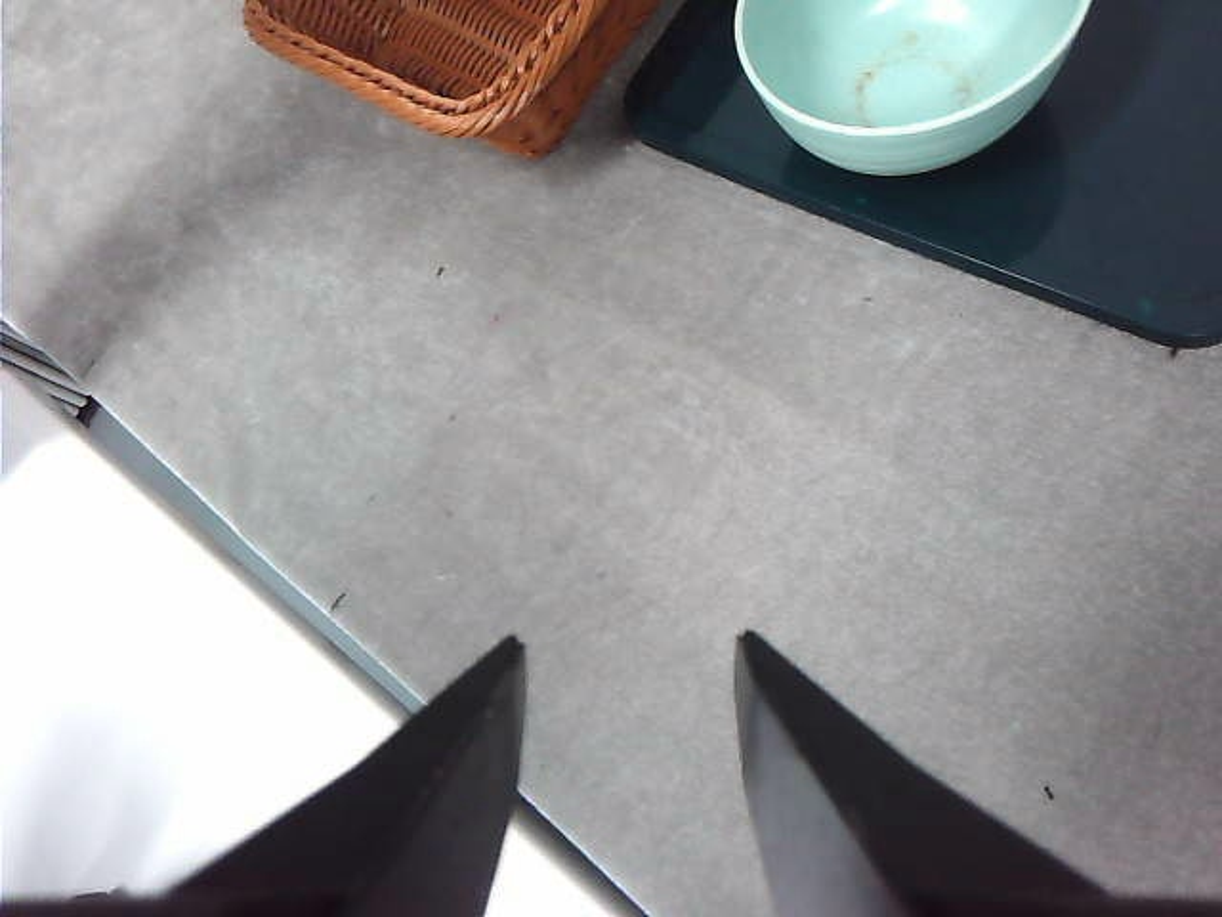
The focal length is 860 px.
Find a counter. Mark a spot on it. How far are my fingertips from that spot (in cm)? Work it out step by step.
Where the fingertips would meet: pixel (633, 662), depth: about 12.3 cm
Counter: pixel (631, 478), depth: about 33.9 cm
Ahead = object depth - fingertip depth = 33.9 - 12.3 = 21.6 cm
Right of the fingertips: about 0.1 cm
Down from the fingertips: about -2.1 cm
Total distance = sqrt(ahead^2 + right^2 + down^2) = sqrt(21.6^2 + 0.1^2 + (-2.1)^2) = 21.7 cm
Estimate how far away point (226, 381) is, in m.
0.43
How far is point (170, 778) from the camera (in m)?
0.36
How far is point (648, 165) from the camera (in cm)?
38.7
